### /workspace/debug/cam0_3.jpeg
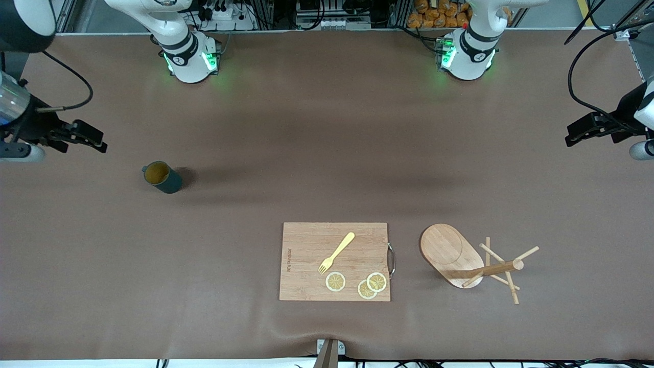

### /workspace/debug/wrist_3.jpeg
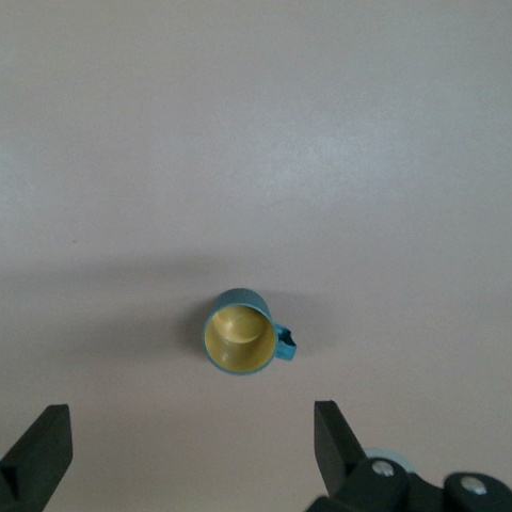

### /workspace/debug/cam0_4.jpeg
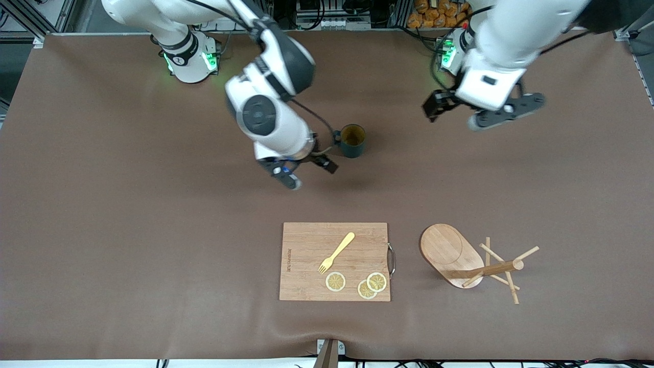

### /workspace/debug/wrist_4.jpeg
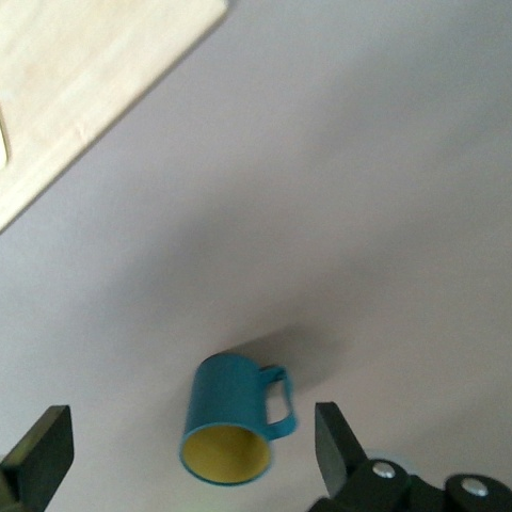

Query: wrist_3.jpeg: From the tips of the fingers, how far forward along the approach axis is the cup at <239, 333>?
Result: approx. 0.375 m
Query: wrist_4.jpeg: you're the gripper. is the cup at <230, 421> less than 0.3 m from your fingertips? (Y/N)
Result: Y
